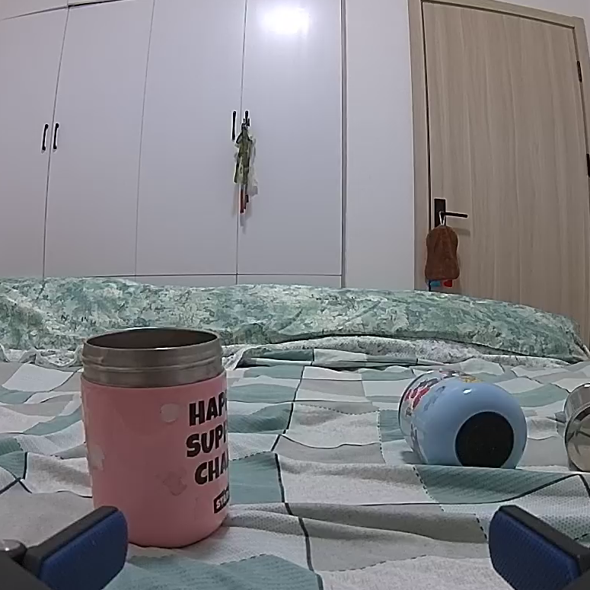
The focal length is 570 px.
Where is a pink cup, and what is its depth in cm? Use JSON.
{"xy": [153, 386], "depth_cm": 27.3}
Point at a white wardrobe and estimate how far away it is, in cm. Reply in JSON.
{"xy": [136, 39], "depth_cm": 216.5}
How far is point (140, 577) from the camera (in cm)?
23.5
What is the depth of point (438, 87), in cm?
227.0
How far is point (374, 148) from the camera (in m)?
2.283
